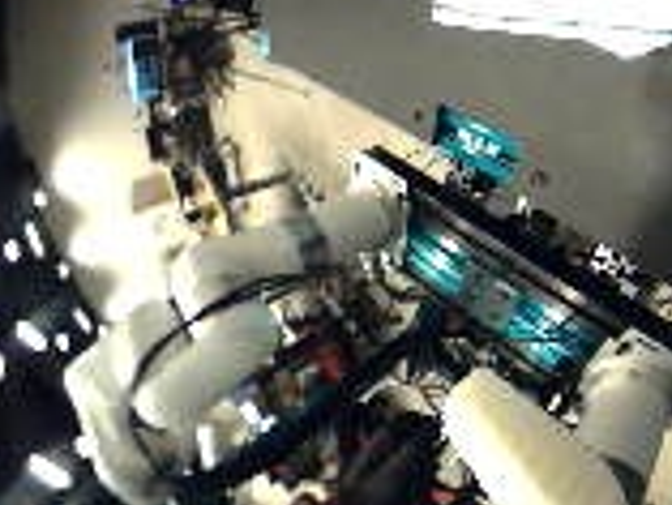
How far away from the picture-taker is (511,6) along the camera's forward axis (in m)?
0.15

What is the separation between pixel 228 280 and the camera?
0.40 meters

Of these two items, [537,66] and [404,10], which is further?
[404,10]

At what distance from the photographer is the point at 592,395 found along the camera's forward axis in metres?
0.28

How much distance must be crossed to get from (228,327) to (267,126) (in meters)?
2.97

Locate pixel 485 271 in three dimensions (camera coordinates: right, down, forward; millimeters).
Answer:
(188, 30, 392)

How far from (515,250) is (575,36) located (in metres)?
0.28

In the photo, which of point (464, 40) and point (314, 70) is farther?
point (314, 70)

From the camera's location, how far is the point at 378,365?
666 millimetres

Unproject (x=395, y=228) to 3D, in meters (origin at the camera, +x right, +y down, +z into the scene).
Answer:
(0.091, -0.036, 0.506)

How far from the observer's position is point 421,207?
0.46 meters

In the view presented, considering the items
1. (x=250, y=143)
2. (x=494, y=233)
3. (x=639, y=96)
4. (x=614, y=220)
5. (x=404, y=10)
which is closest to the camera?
(x=639, y=96)

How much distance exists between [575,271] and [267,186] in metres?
2.52

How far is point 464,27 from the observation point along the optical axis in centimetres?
20.9

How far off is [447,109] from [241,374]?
0.36 metres

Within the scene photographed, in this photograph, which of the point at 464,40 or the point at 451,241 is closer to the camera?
the point at 464,40

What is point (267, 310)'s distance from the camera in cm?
38.6

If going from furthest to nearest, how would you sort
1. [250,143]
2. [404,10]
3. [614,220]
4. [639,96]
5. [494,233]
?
1. [250,143]
2. [494,233]
3. [404,10]
4. [614,220]
5. [639,96]

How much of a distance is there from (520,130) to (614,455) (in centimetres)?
29.7

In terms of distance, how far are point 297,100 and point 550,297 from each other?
7.681 feet

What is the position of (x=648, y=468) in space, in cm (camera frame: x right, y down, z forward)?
(24.5, 22.0, 17.4)

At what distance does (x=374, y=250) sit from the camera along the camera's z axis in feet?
1.70

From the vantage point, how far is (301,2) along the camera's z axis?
0.42m
